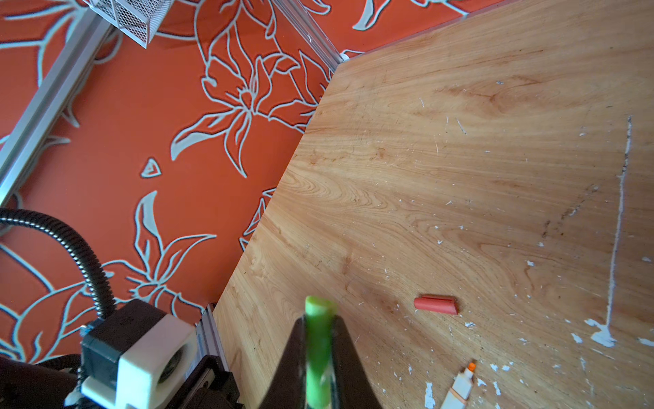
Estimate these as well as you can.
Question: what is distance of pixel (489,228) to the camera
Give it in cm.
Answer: 23.8 cm

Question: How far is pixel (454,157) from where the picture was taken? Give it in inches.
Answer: 11.6 in

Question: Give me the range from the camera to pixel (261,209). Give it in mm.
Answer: 654 mm

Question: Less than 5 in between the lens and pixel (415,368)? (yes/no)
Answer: no

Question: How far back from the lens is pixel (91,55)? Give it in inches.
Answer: 15.5 in

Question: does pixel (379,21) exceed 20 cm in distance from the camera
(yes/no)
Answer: yes

